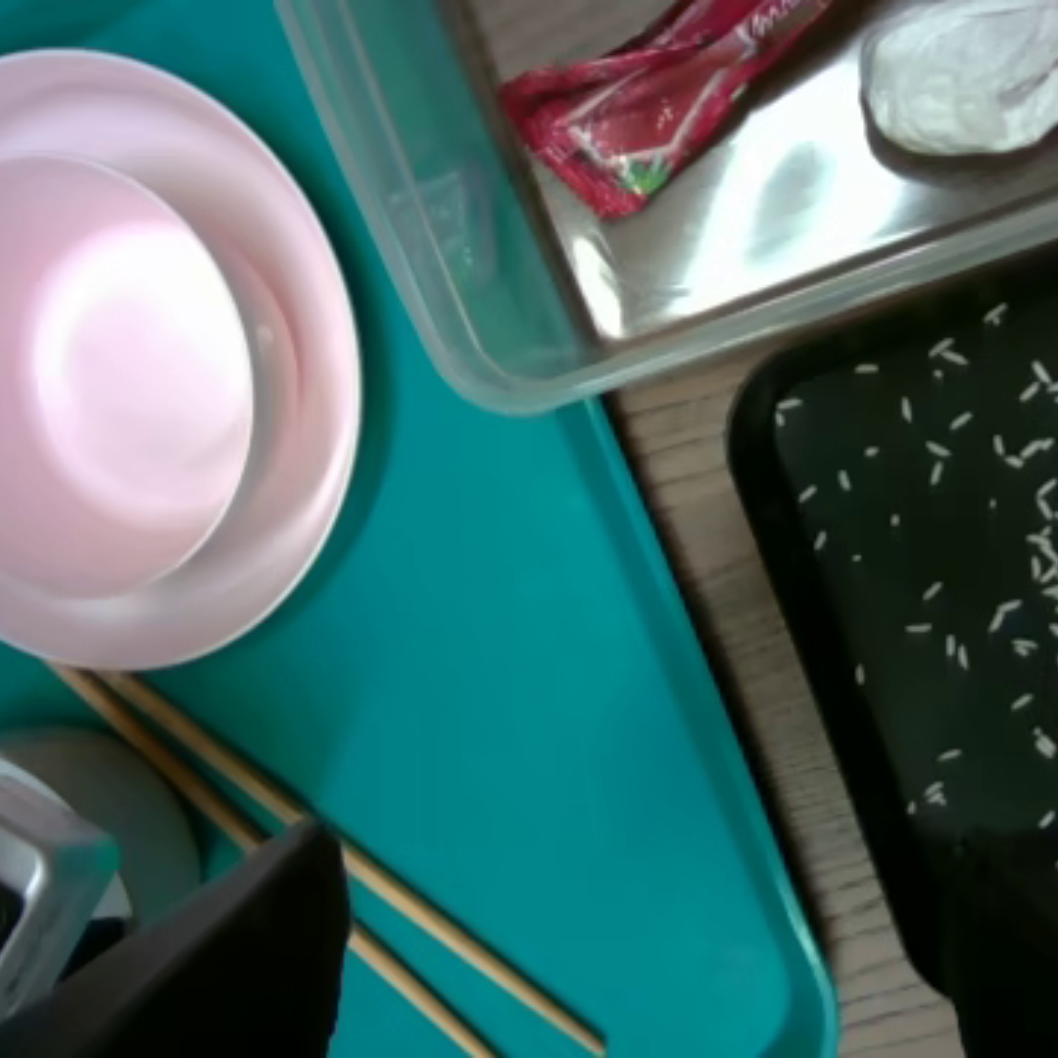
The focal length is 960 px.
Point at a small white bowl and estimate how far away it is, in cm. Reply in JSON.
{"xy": [57, 348], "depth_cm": 30.5}
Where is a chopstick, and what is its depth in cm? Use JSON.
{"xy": [83, 686], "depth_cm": 32.5}
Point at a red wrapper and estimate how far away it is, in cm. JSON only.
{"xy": [621, 116], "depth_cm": 25.4}
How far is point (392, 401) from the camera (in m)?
0.29
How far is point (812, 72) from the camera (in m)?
0.26
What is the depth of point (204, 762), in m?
0.33
